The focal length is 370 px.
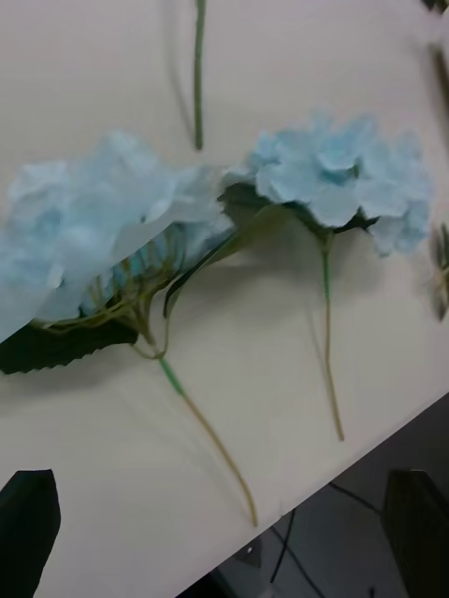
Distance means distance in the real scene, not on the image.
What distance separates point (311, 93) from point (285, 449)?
0.35m

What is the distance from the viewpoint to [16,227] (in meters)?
0.15

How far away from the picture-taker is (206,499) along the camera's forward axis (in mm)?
271

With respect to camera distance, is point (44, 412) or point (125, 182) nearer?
point (125, 182)

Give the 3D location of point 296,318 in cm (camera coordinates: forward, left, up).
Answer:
(33.5, -6.7, -1.7)

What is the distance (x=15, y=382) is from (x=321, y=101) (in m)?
0.38

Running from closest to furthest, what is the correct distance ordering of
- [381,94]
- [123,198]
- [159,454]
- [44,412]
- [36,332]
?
[123,198]
[36,332]
[44,412]
[159,454]
[381,94]

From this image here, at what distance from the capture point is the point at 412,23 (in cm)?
49.9

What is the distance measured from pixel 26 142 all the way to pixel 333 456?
356 mm

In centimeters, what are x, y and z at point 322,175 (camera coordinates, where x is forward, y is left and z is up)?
(26.2, -7.1, 8.9)

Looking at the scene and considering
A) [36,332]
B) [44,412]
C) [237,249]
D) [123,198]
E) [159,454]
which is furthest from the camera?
[237,249]

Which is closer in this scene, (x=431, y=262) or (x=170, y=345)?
(x=170, y=345)

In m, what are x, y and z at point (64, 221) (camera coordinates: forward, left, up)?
(0.143, 0.062, 0.030)

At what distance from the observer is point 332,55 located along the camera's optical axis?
0.40 meters

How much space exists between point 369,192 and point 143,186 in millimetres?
178

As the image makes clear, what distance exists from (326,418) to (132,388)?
0.19m

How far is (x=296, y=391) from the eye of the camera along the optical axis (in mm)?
328

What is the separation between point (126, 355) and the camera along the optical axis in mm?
249

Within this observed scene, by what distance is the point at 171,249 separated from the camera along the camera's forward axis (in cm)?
19.2

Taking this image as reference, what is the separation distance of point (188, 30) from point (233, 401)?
30.6 centimetres

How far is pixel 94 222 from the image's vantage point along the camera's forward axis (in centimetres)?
14.5

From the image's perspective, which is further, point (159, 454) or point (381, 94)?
point (381, 94)

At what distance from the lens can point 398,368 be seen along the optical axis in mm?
412
